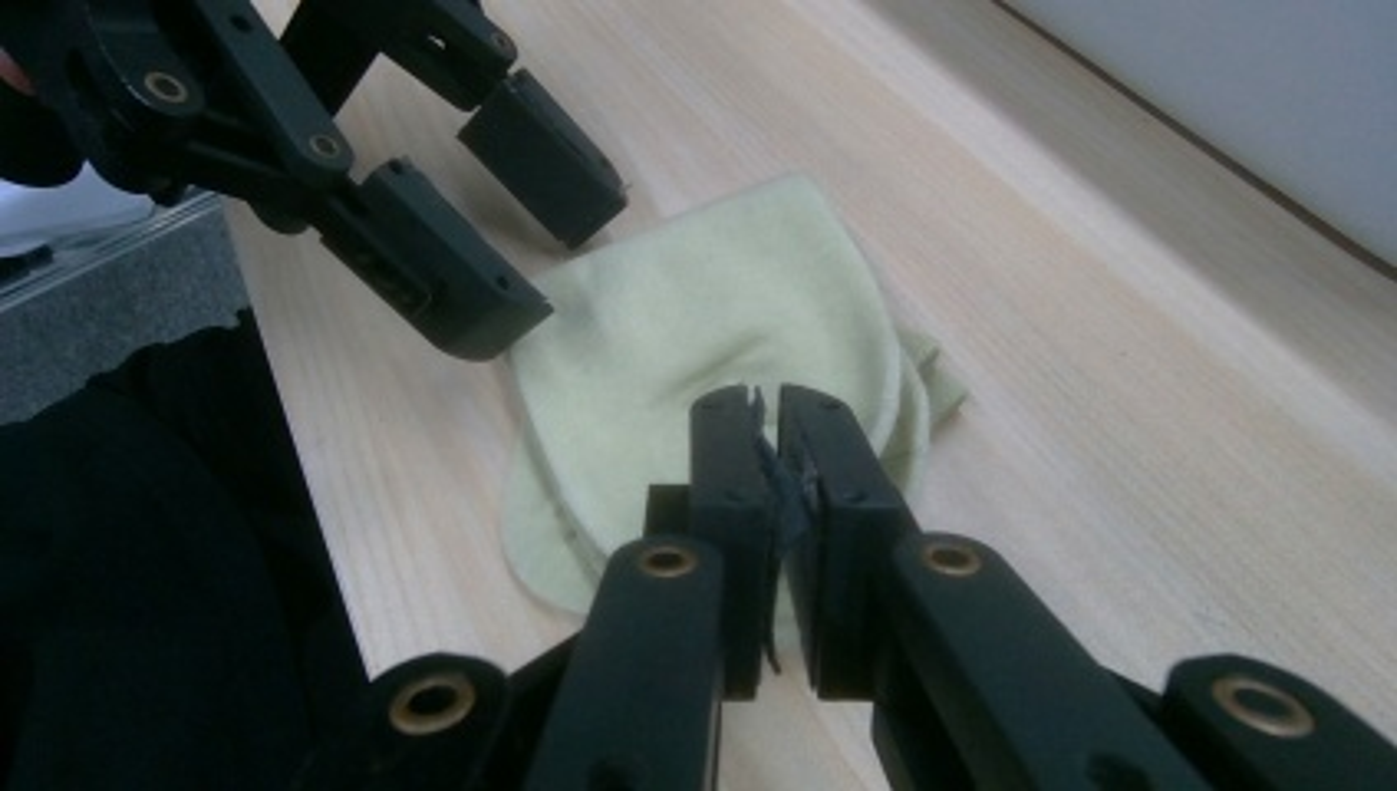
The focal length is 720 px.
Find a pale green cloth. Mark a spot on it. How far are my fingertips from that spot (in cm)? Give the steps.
Where the fingertips would meet: pixel (753, 437), depth ≈ 11.2 cm
Pale green cloth: pixel (729, 301), depth ≈ 16.2 cm
Forward = object depth - fingertip depth = 16.2 - 11.2 = 5.0 cm
Right of the fingertips ≈ -0.1 cm
Down from the fingertips ≈ -2.8 cm
Straight-line distance = √(forward² + right² + down²) = √(5.0² + (-0.1)² + (-2.8)²) = 5.7 cm
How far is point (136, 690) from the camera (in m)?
0.230
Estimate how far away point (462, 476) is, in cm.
16.5
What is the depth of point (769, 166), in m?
0.203
